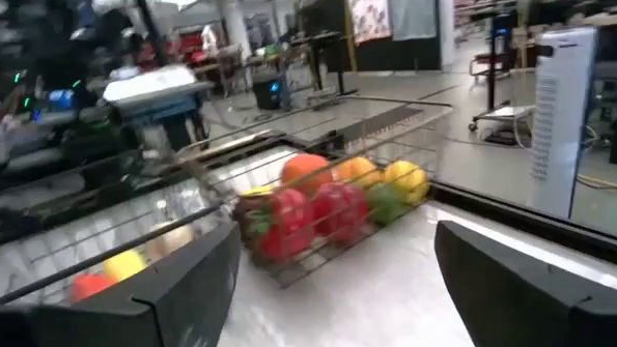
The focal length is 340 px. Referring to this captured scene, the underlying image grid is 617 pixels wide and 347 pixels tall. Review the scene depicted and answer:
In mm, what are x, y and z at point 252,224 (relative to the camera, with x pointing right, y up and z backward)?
(-56, -51, -335)

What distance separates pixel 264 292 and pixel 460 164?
257.9 centimetres

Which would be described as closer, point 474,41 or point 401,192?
point 401,192

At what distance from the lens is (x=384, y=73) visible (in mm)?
5640

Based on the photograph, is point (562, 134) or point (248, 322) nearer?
point (248, 322)

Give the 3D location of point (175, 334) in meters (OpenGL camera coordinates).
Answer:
(-0.026, -0.032, -0.065)

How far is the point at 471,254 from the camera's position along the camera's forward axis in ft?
0.282

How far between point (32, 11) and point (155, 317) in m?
0.551

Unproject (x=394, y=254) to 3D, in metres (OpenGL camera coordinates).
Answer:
(0.095, -0.090, -0.372)

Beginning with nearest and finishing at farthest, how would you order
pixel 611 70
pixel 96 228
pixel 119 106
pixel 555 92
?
pixel 96 228
pixel 119 106
pixel 555 92
pixel 611 70

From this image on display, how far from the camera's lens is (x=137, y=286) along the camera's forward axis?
65 mm

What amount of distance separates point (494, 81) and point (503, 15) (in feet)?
2.533

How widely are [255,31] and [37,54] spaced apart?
16.558ft

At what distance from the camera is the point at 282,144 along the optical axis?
0.834 meters

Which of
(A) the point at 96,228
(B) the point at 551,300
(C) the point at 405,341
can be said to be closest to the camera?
(B) the point at 551,300

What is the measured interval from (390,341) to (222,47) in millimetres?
5420

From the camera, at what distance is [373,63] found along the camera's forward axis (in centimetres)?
562.0

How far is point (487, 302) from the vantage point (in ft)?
0.261

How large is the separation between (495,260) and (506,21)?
3579 millimetres

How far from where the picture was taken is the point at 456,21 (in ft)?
16.666

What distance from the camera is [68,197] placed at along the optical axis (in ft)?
2.179

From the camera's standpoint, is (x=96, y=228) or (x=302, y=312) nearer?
(x=302, y=312)

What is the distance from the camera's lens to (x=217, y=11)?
4.944 m
